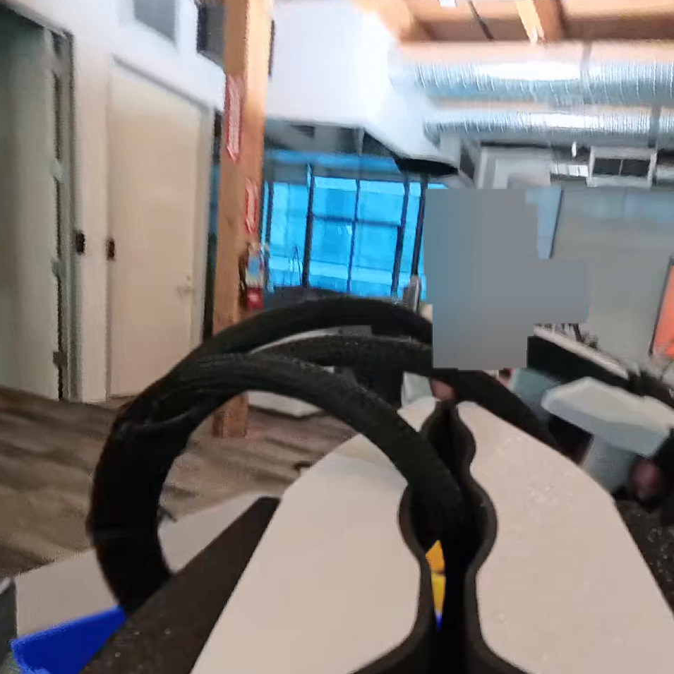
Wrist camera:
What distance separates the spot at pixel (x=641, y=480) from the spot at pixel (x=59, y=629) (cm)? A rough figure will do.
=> About 33 centimeters.
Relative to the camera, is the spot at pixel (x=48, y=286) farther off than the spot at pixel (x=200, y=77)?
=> Nope.
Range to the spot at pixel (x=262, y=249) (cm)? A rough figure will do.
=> About 405 centimeters.
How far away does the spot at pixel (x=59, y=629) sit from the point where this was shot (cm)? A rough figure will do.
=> About 34 centimeters.
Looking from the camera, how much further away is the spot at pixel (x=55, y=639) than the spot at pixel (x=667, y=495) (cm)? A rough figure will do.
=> About 12 centimeters.
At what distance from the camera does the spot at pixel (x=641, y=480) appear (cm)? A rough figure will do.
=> About 22 centimeters.
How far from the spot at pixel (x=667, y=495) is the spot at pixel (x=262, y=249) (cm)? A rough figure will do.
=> About 391 centimeters.
